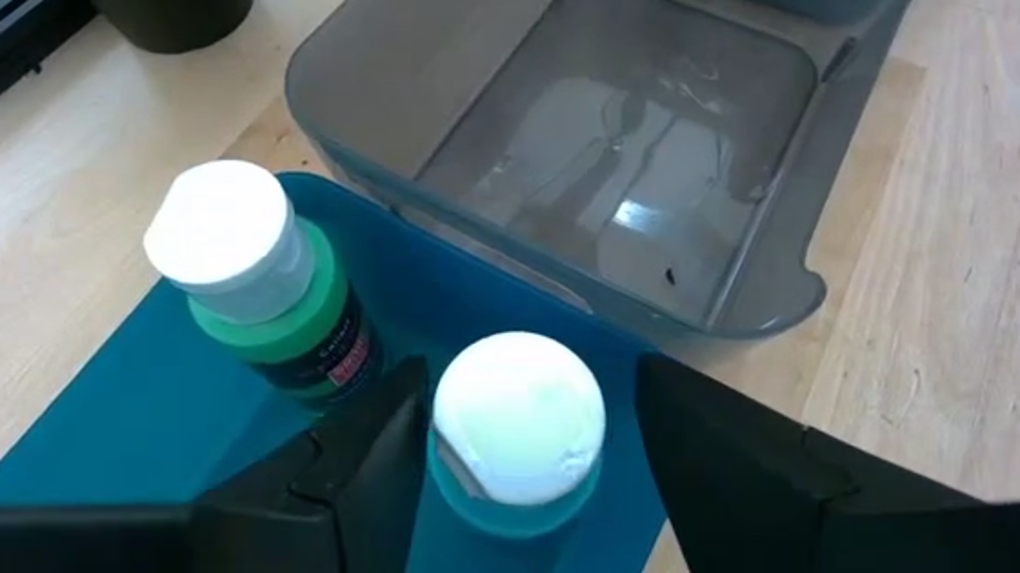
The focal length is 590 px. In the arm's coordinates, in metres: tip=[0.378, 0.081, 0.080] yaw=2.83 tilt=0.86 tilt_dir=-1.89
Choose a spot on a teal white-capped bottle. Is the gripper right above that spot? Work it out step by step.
Teal white-capped bottle: pixel (513, 426)
Where the gripper would land: (528, 372)
Offset right in the image ≈ -0.004 m
Offset up in the image ≈ -0.015 m
Image right, in the arm's axes = (cos(yaw), sin(yaw)) = (cos(2.83), sin(2.83)) = (-0.952, 0.307)
Image up, in the arm's axes = (-sin(yaw), cos(yaw)) = (-0.307, -0.952)
Move = offset right * image right + offset up * image up = -0.004 * (-0.952, 0.307) + (-0.015) * (-0.307, -0.952) = (0.008, 0.013) m
Goal = tip + move = (0.378, 0.081) + (0.008, 0.013) = (0.386, 0.094) m
Distance to move = sqrt(0.008^2 + 0.013^2) = 0.015 m
Lined up (within 0.02 m)? 0.015 < 0.02, so yes
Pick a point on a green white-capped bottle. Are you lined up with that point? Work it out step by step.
Green white-capped bottle: pixel (244, 273)
Where the gripper would land: (528, 372)
Offset right in the image ≈ -0.051 m
Offset up in the image ≈ 0.014 m
Image right, in the arm's axes = (cos(yaw), sin(yaw)) = (cos(2.83), sin(2.83)) = (-0.952, 0.307)
Image up, in the arm's axes = (-sin(yaw), cos(yaw)) = (-0.307, -0.952)
Move = offset right * image right + offset up * image up = -0.051 * (-0.952, 0.307) + 0.014 * (-0.307, -0.952) = (0.044, -0.029) m
Goal = tip + move = (0.378, 0.081) + (0.044, -0.029) = (0.422, 0.052) m
Distance to move = sqrt(0.044^2 + (-0.029)^2) = 0.053 m
Lined up (within 0.02 m)? 0.053 >= 0.02, so no
